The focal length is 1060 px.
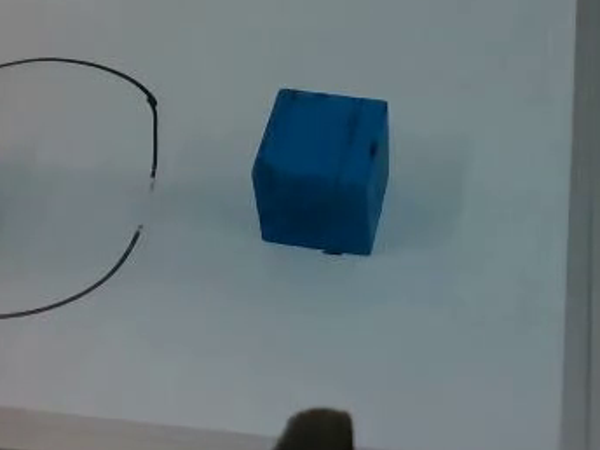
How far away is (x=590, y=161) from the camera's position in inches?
19.36

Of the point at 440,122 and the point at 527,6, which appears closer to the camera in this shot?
the point at 440,122

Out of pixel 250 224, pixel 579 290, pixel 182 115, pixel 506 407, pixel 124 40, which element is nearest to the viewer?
pixel 506 407

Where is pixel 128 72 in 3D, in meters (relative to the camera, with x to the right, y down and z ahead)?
(-0.087, -0.078, 0.552)

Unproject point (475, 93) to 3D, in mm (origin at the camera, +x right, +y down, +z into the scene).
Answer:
(87, -66, 524)

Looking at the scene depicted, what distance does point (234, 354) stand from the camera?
44.0 cm

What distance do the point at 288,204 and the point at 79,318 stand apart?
100 mm

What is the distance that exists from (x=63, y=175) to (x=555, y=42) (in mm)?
255

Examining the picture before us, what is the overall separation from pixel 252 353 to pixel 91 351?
0.066 meters

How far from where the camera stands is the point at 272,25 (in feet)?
1.858

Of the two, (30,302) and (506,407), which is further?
(30,302)

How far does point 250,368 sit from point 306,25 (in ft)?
0.690

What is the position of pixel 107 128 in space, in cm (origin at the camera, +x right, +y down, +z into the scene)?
(-9.3, -4.7, 52.8)

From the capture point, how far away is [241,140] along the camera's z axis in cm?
51.6

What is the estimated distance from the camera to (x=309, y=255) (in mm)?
469

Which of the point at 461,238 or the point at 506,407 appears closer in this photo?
the point at 506,407

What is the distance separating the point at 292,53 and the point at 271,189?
0.434 ft

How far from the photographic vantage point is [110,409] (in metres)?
0.430

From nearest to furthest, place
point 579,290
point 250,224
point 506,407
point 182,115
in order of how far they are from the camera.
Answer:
point 506,407, point 579,290, point 250,224, point 182,115

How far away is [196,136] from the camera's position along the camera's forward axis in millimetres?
519

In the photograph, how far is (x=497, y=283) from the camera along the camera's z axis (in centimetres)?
45.1

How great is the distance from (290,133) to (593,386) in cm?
16.1

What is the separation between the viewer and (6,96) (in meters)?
0.546
